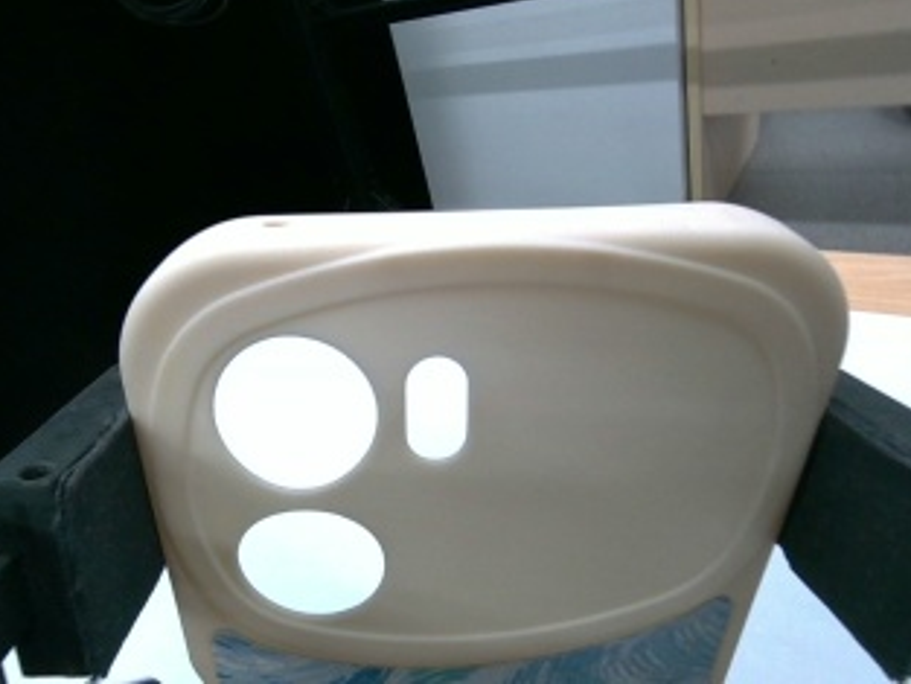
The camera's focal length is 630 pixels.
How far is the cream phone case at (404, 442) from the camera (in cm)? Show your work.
Actual span ≈ 8.0 cm
Endpoints: (141, 442), (807, 442)
Span in the image = 807 - 141 = 666 px
Depth = focal length * actual span / span in the image = 630 * 8.0 / 666 = 7.6 cm
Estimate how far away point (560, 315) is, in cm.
6.9
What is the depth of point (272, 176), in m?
1.558
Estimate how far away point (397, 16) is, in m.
1.282
